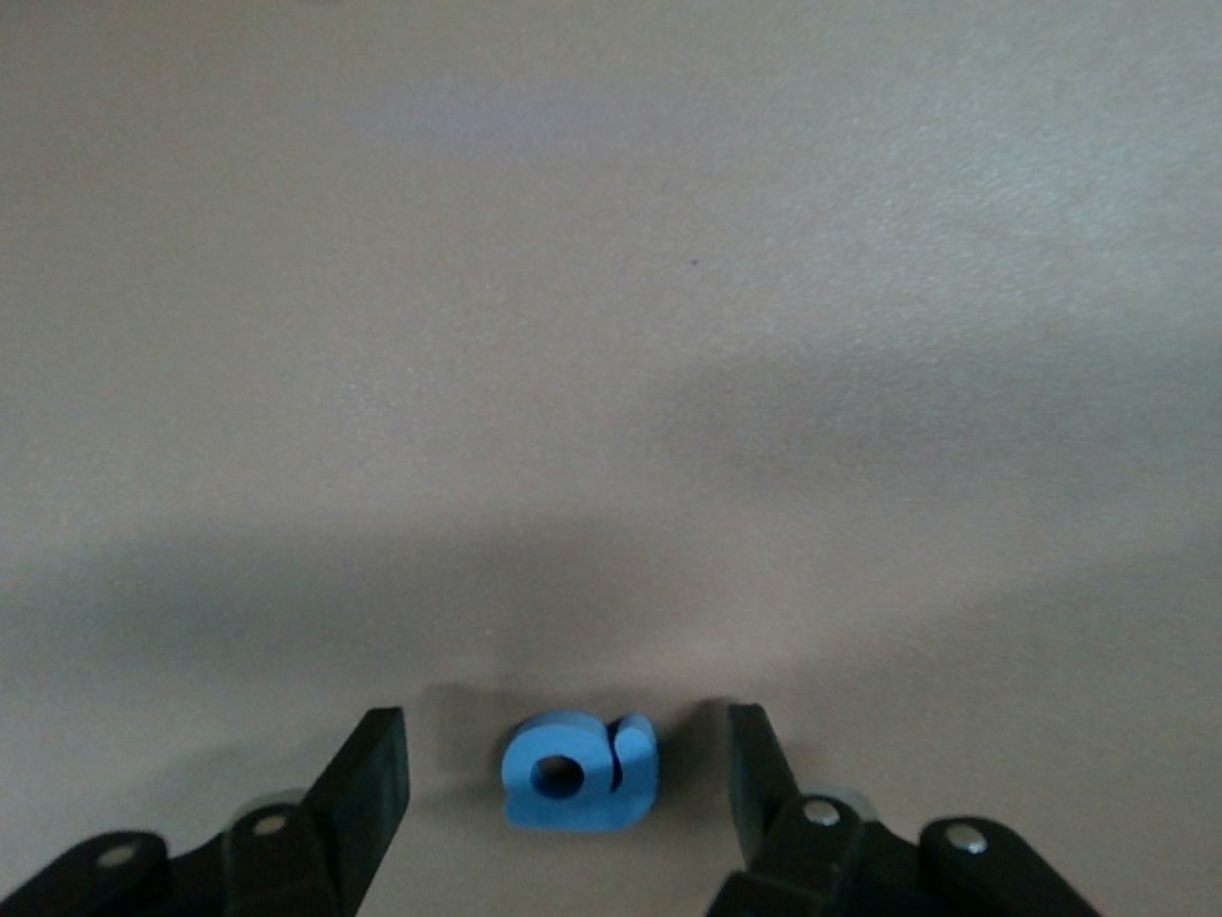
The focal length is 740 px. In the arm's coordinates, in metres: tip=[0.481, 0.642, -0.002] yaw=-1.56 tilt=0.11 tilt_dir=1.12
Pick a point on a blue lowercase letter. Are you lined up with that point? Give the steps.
Blue lowercase letter: pixel (581, 774)
Spot straight below the gripper: (566, 730)
Error right in the picture ≈ 0.004 m
Error up in the picture ≈ -0.009 m
Picture right, in the arm's axes = (cos(yaw), sin(yaw)) = (cos(-1.56), sin(-1.56)) = (0.011, -1.000)
Picture up, in the arm's axes = (-sin(yaw), cos(yaw)) = (1.000, 0.011)
Move = error right × picture right + error up × picture up = 0.004 × (0.011, -1.000) + (-0.009) × (1.000, 0.011) = (-0.009, -0.004) m
Goal = tip + move = (0.481, 0.642) + (-0.009, -0.004) = (0.472, 0.638) m
Distance to move = √((-0.009)² + (-0.004)²) = 0.010 m
Lined up (within 0.02 m)? 0.010 < 0.02, so yes
